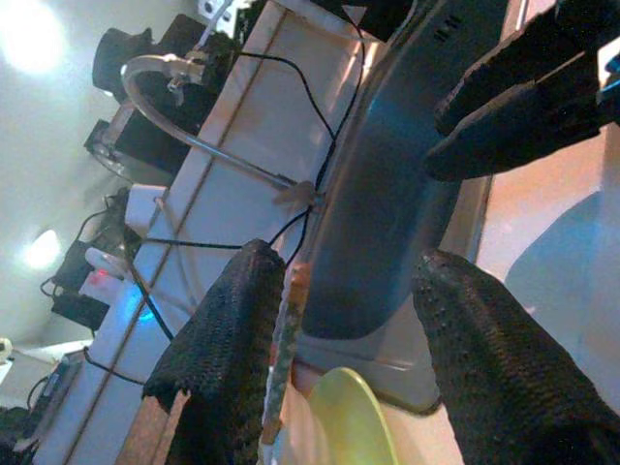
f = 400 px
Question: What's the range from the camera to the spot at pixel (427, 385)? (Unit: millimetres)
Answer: 200 mm.

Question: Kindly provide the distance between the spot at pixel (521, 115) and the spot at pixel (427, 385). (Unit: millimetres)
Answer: 136 mm.

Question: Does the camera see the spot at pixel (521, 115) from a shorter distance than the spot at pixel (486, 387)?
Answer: Nope.

